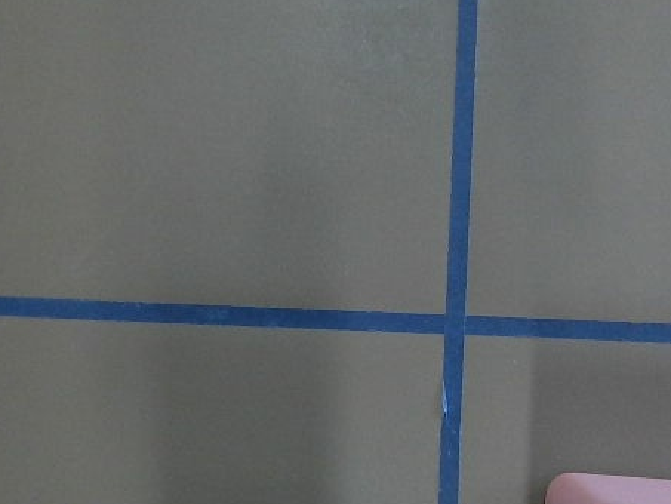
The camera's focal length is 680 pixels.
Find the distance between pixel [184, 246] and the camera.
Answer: 35.0 cm
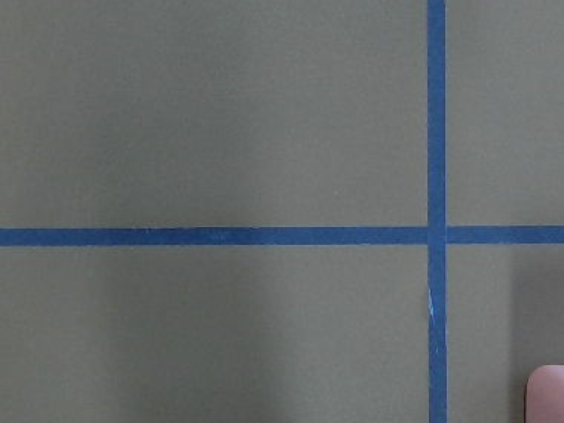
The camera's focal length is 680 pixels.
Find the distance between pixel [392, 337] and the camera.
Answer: 38.4 cm
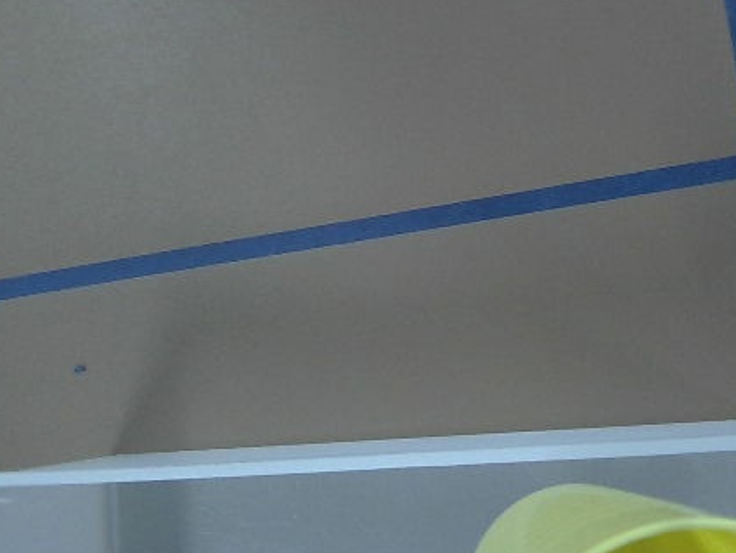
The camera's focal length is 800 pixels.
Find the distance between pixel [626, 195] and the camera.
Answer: 33.9 cm
